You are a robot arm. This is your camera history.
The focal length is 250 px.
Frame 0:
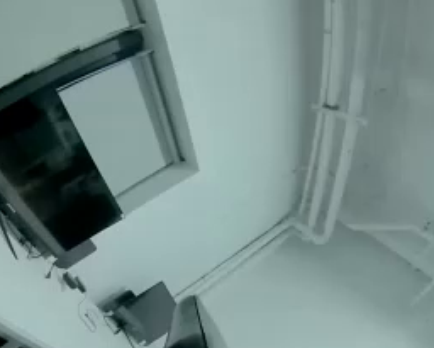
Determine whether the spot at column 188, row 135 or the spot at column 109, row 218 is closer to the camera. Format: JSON {"answer": "spot at column 109, row 218"}
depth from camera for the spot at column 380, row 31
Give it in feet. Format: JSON {"answer_ft": 5.7}
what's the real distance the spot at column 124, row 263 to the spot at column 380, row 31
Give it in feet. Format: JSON {"answer_ft": 8.0}
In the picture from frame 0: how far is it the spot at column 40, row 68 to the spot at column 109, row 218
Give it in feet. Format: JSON {"answer_ft": 2.5}
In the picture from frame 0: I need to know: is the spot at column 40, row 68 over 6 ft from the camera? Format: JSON {"answer": false}
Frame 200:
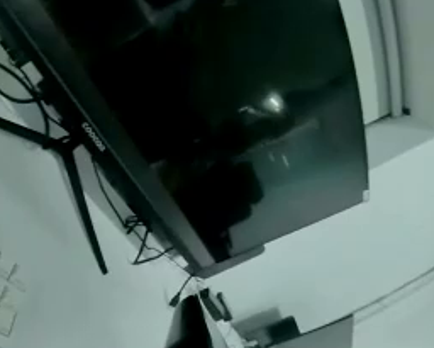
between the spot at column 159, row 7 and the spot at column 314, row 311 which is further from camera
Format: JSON {"answer": "spot at column 314, row 311"}
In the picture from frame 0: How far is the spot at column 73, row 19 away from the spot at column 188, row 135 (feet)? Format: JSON {"answer_ft": 2.6}
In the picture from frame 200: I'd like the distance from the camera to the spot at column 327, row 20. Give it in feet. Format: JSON {"answer_ft": 1.0}
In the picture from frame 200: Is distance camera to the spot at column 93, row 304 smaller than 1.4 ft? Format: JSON {"answer": true}
